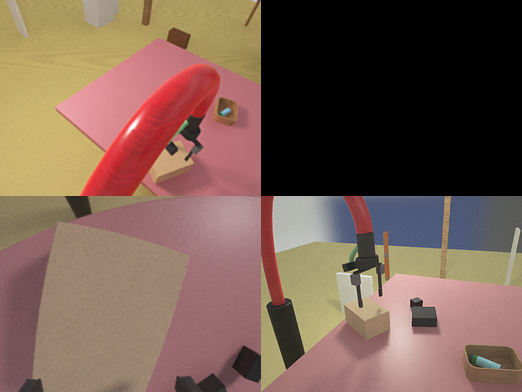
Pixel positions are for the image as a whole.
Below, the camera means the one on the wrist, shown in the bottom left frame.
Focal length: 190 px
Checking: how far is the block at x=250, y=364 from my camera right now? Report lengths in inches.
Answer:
About 7 inches.
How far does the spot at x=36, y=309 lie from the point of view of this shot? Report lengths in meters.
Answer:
About 0.17 meters.
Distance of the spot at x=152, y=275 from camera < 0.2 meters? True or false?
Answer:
True.
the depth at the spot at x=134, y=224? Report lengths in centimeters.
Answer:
About 18 centimeters.
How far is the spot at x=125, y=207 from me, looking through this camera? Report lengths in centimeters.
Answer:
About 17 centimeters.
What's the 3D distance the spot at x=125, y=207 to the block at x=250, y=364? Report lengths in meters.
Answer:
About 0.23 meters.
